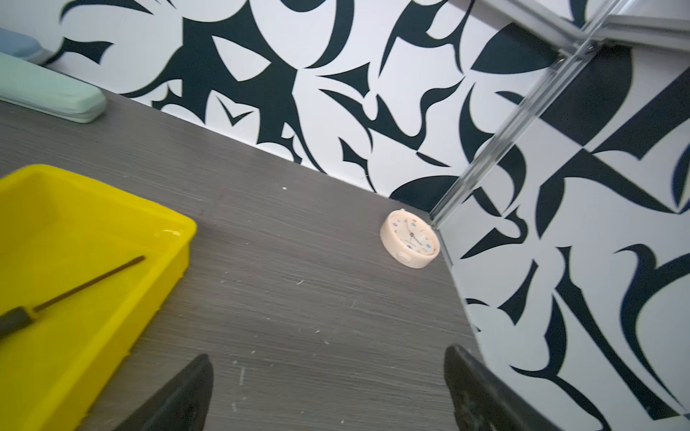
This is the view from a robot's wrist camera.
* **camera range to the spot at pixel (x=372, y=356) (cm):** 33
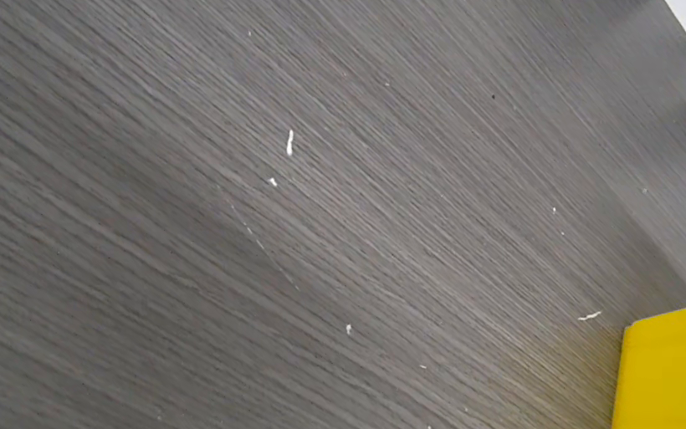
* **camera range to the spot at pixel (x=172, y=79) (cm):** 19
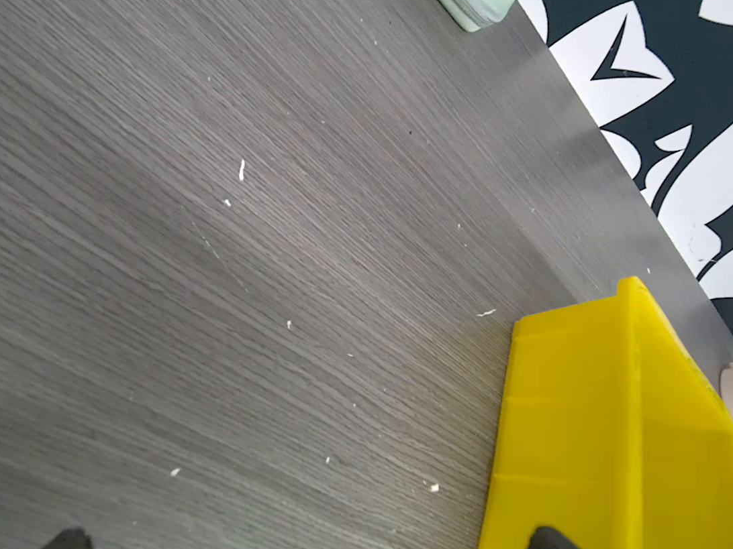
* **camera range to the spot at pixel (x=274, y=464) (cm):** 17
